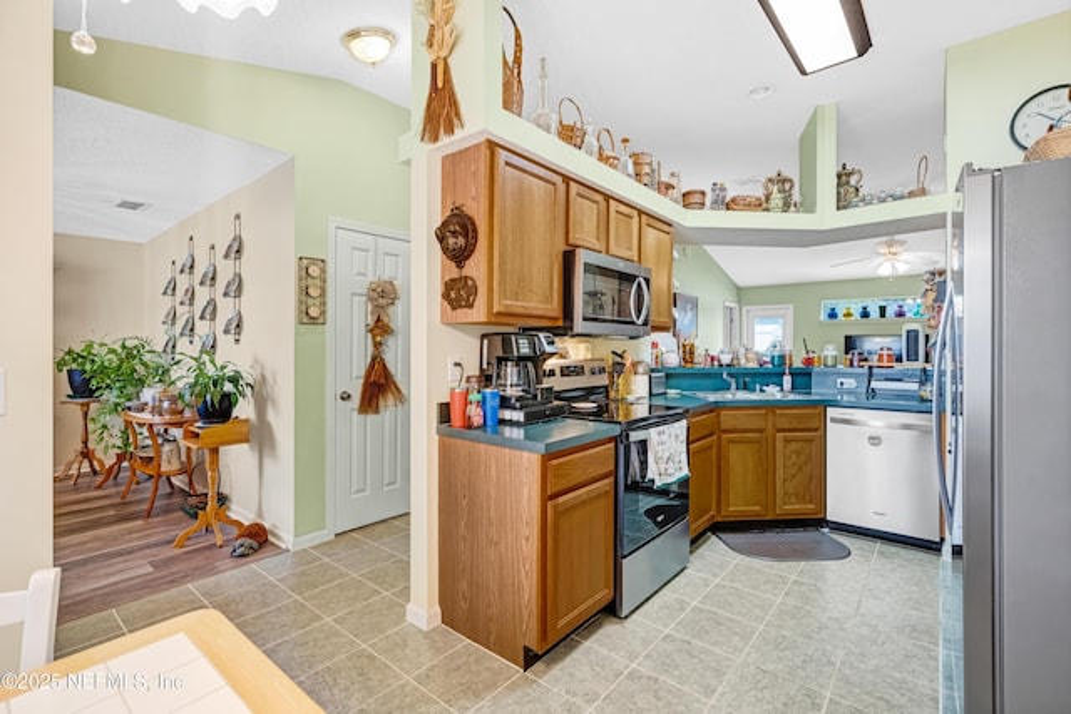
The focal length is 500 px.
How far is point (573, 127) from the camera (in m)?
2.627
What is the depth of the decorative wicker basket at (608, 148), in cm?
295.3
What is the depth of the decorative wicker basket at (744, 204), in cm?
370.5
